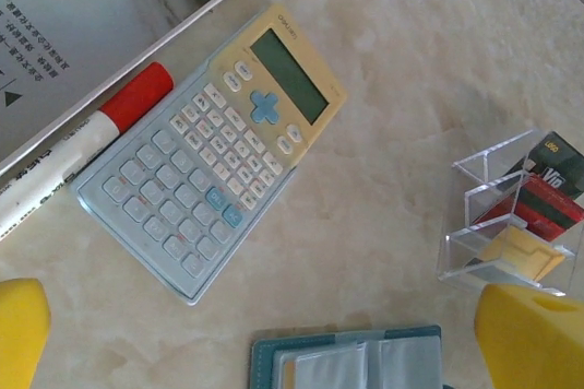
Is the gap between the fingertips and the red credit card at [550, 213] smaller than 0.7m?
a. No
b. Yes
b
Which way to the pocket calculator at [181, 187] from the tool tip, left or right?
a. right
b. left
b
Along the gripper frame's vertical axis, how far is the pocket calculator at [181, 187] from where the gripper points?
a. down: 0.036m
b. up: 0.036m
a
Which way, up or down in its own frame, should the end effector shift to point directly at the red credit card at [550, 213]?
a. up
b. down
b
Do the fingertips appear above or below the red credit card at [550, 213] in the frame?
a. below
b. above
a
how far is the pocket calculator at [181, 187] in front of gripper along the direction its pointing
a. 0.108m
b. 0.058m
a
